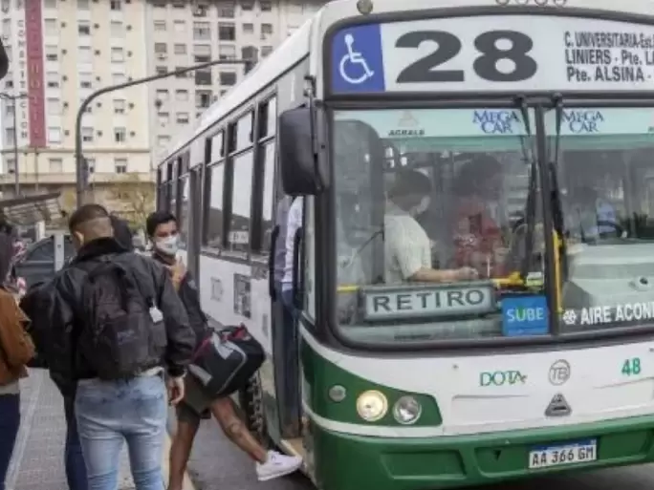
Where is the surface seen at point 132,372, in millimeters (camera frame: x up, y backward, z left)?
(-540, -4478, 819)

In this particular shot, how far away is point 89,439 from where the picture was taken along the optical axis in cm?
466

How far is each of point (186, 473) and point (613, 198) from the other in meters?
3.88

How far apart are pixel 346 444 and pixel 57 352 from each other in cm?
150

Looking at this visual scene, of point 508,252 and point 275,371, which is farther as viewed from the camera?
point 275,371

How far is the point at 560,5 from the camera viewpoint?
5660 mm

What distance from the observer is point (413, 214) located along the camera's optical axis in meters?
5.44

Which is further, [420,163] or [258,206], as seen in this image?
[258,206]

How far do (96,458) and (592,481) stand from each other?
11.8ft

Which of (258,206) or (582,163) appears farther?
(258,206)

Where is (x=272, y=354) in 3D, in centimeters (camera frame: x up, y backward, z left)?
(-70, -675, 35)

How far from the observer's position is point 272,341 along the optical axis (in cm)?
671

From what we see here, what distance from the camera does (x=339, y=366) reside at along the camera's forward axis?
5.25 metres

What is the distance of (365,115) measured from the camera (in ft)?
17.7

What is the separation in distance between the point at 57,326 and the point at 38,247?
20.1 m

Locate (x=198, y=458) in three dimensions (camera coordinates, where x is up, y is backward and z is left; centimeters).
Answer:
(-168, -839, 102)

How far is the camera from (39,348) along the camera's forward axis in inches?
190

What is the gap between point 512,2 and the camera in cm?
558

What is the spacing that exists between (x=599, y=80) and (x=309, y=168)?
167 centimetres

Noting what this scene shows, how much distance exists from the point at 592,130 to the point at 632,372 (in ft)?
4.23

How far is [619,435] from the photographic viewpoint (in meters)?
5.47
